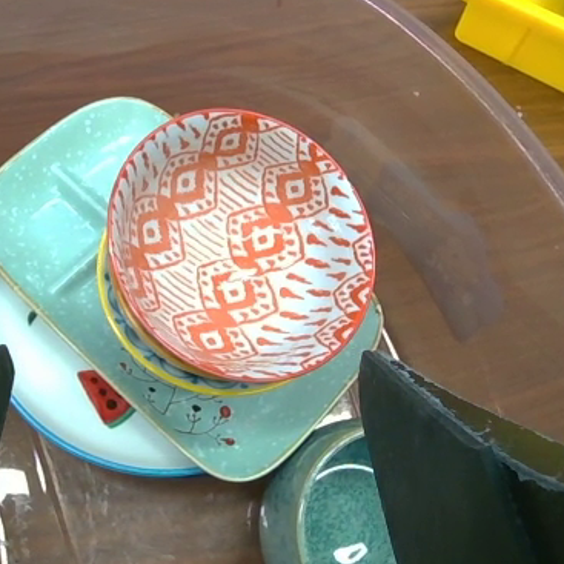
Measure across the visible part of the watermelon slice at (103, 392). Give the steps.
Real size ≈ 3.2 cm
Endpoints: (91, 370), (122, 424)
Size in pixels = √((122 - 91)² + (424 - 370)²) = 62 px
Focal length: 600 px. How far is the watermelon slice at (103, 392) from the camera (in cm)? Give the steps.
Depth = focal length × real size / size in pixels = 600 × 3.2 / 62 = 31.0 cm
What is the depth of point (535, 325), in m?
0.27
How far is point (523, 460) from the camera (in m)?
0.08
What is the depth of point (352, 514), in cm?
33.1
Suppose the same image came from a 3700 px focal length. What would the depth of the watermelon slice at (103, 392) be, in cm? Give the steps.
Depth = focal length × real size / size in pixels = 3700 × 3.2 / 62 = 191.0 cm
